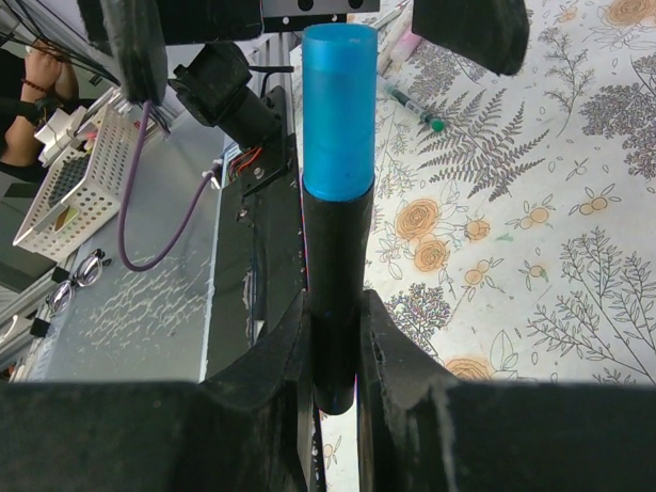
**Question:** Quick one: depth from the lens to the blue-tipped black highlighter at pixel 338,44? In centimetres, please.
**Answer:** 8.2 centimetres

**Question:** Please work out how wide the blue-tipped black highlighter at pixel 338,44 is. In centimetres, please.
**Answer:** 1.5 centimetres

